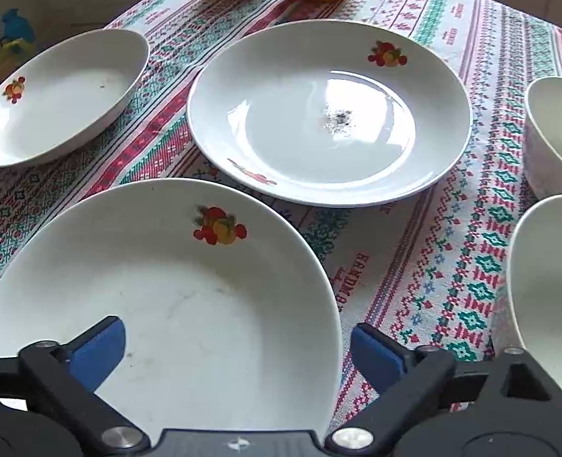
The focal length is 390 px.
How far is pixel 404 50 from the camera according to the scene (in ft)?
0.863

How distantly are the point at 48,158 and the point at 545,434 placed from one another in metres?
0.298

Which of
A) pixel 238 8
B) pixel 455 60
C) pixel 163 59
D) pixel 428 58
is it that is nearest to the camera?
pixel 428 58

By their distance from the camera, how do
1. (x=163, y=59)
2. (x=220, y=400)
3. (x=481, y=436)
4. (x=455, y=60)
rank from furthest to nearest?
(x=163, y=59), (x=455, y=60), (x=220, y=400), (x=481, y=436)

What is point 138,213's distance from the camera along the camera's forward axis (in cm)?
18.2

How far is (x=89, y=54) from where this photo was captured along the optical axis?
0.324 m

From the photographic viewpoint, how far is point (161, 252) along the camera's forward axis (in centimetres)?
18.4

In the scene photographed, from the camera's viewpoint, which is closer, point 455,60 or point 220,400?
point 220,400

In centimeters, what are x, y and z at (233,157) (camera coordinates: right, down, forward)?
(-2.8, -4.3, 23.2)

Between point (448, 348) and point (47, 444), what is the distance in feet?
0.573

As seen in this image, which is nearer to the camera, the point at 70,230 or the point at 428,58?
the point at 70,230

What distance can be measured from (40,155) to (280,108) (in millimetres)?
173

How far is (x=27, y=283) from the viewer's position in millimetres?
165

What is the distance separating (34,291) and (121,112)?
15.6 cm

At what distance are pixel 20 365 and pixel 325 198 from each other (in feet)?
0.502

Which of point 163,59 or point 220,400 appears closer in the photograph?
point 220,400

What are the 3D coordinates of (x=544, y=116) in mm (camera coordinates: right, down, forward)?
(177, -73, 209)

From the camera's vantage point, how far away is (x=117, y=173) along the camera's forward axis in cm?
25.3

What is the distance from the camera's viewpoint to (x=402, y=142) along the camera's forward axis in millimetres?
246

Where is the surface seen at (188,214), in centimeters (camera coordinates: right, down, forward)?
(-4.3, -0.7, 18.0)

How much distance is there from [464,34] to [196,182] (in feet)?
1.050

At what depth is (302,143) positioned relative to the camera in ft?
0.822

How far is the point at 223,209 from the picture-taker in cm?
17.5
